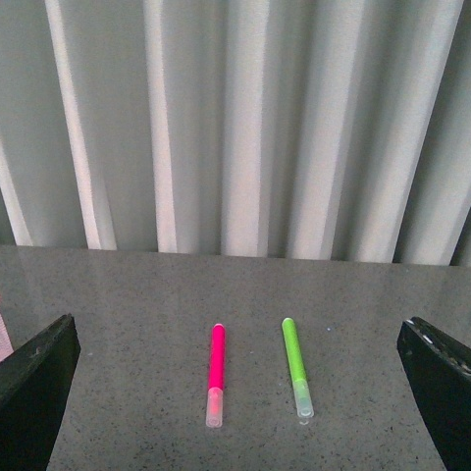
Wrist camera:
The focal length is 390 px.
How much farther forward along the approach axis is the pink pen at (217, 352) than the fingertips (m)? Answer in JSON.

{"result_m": 0.248}

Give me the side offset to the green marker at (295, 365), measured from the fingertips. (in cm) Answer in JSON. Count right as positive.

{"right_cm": 9.7}

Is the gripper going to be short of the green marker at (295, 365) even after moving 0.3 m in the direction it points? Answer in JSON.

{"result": false}

